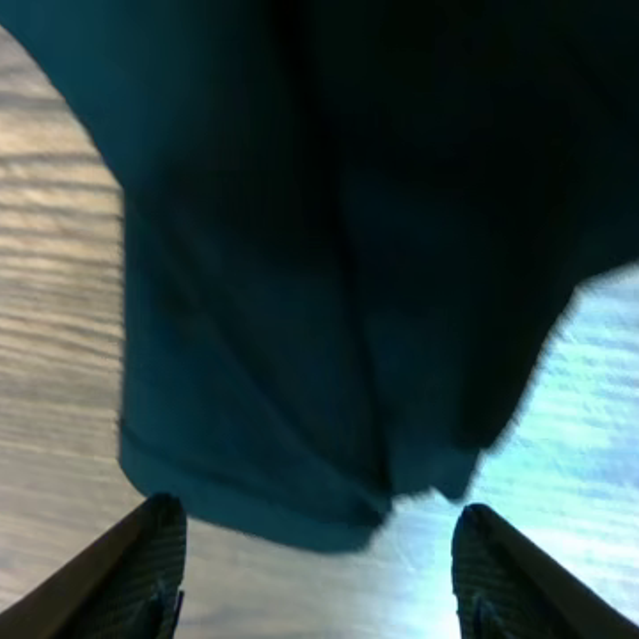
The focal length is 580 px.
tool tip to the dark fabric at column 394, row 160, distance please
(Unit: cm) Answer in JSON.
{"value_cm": 6.3}
